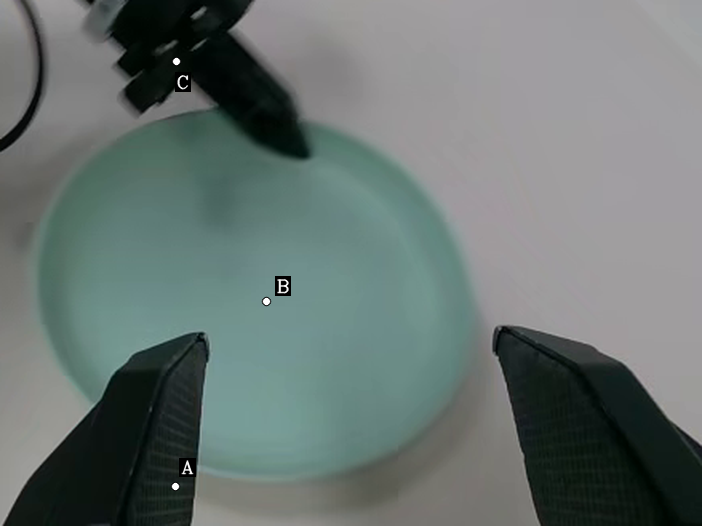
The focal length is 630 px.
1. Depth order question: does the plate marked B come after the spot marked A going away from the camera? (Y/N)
Y
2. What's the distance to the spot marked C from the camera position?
273 millimetres
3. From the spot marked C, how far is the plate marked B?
111 millimetres
